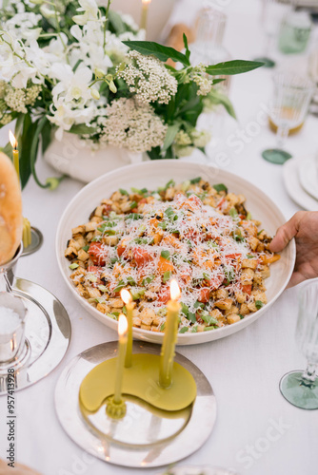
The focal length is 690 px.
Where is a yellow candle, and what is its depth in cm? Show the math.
Location: (169, 336)
Edge pixels: (164, 387), (175, 280)
Size in the image = sqrt((175 - 164)^2 + (387 - 280)^2) = 108 px
Actual size: about 12.1 cm
Distance from the camera = focal length * actual size / size in the image = 690 * 12.1 / 108 = 77.3 cm
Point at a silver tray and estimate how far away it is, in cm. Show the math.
Location: (139, 419)
Edge pixels: (55, 398), (208, 434)
Size in the image = sqrt((208 - 55)^2 + (434 - 398)^2) = 157 px
Actual size: about 18.0 cm
Distance from the camera = focal length * actual size / size in the image = 690 * 18.0 / 157 = 79.1 cm
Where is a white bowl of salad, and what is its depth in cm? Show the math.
Location: (174, 246)
Edge pixels: (58, 235), (292, 265)
Size in the image = sqrt((292 - 58)^2 + (265 - 235)^2) = 236 px
Actual size: about 32.4 cm
Distance from the camera = focal length * actual size / size in the image = 690 * 32.4 / 236 = 94.7 cm
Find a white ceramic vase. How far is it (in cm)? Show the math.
Location: (87, 158)
Edge pixels: (44, 155), (141, 161)
Size in the image = sqrt((141 - 44)^2 + (161 - 155)^2) = 97 px
Actual size: about 15.6 cm
Distance from the camera = focal length * actual size / size in the image = 690 * 15.6 / 97 = 111.0 cm
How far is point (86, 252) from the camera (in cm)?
95.6
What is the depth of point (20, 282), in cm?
94.7
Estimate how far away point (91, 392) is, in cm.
80.8
